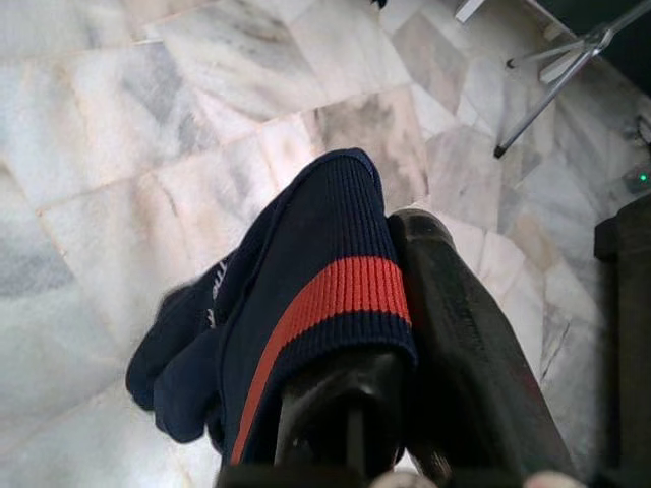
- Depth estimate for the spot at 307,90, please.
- Approximately 102.4 centimetres
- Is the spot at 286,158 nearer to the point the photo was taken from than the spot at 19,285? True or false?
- False
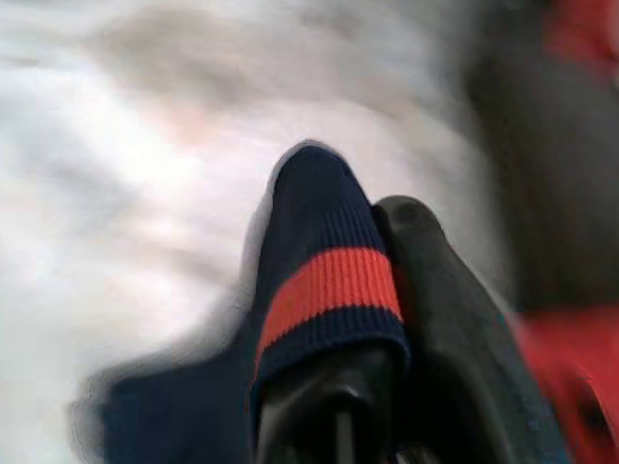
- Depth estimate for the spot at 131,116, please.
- Approximately 86.5 centimetres
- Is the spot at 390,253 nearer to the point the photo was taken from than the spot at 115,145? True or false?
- True
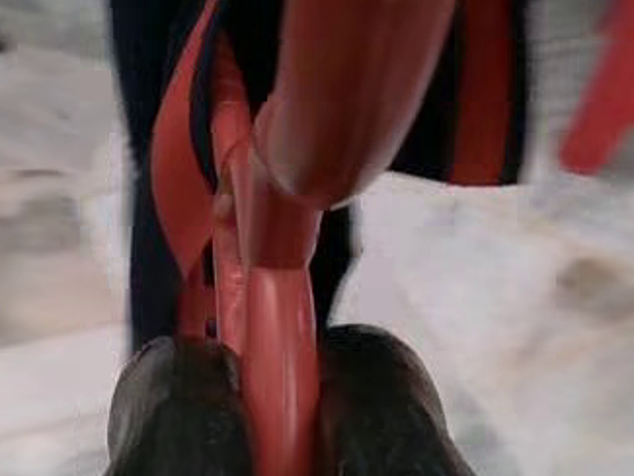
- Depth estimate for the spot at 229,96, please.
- Approximately 11.6 centimetres
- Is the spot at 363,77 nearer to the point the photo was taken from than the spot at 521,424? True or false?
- True
